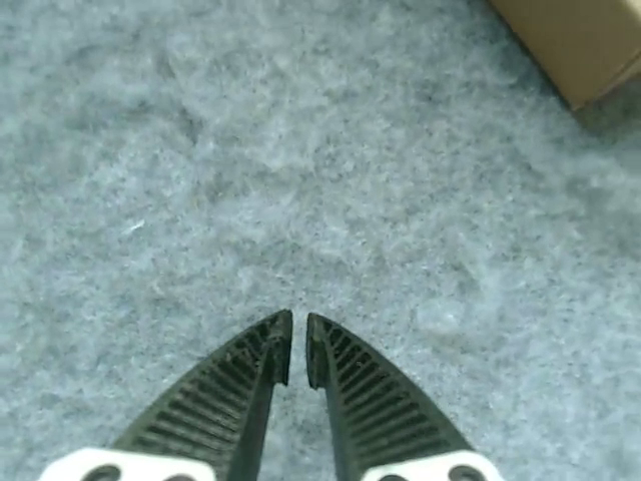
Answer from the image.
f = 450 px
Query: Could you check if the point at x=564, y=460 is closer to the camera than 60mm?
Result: No.
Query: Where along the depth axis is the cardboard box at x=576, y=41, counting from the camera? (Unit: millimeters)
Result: 126mm.
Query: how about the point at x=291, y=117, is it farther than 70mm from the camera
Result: Yes.
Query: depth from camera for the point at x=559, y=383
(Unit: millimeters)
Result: 134mm.
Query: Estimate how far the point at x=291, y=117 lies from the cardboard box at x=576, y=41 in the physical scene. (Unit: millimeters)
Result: 86mm.
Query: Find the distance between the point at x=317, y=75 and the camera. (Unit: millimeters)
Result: 151mm.
